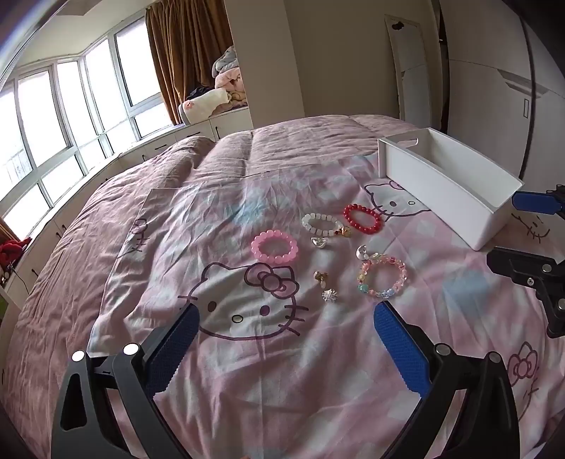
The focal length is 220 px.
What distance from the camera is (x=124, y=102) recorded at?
1.626 meters

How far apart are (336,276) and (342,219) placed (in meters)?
0.127

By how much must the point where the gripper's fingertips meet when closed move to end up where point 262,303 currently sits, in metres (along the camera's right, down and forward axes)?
(-0.029, 0.043, 0.144)

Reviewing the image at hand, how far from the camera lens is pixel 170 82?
1.549 metres

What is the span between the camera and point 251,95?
1.222 metres

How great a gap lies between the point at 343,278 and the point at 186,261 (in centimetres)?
24.6

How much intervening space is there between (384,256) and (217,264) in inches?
10.21

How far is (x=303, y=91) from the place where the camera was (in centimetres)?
129.1

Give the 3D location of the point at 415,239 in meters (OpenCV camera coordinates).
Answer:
(0.218, -0.006, 0.316)

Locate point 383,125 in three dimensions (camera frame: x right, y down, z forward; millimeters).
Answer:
(404, -487, 729)

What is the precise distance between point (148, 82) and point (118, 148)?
99.1 cm

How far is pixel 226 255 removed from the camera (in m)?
0.340

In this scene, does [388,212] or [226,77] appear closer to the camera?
[388,212]

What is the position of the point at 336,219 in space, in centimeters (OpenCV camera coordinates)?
(9.4, -4.5, 38.7)

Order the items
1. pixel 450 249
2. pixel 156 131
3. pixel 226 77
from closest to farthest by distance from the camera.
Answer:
pixel 450 249, pixel 226 77, pixel 156 131

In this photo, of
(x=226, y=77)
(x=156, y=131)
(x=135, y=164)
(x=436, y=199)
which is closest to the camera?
(x=436, y=199)

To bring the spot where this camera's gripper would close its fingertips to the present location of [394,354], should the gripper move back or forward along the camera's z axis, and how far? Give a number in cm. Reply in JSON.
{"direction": "back", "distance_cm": 4.6}

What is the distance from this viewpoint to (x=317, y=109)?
139.4 cm

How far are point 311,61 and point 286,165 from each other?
123.9 cm

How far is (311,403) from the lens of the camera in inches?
7.12

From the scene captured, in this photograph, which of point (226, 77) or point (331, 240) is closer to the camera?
point (331, 240)

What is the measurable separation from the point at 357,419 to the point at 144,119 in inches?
117.75

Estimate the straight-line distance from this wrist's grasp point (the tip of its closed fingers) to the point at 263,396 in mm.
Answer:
139

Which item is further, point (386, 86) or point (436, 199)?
point (386, 86)

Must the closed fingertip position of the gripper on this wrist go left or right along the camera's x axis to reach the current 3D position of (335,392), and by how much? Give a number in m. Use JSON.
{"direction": "right", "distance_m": 0.055}

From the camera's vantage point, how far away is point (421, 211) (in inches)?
13.88

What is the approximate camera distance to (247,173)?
1.876 feet
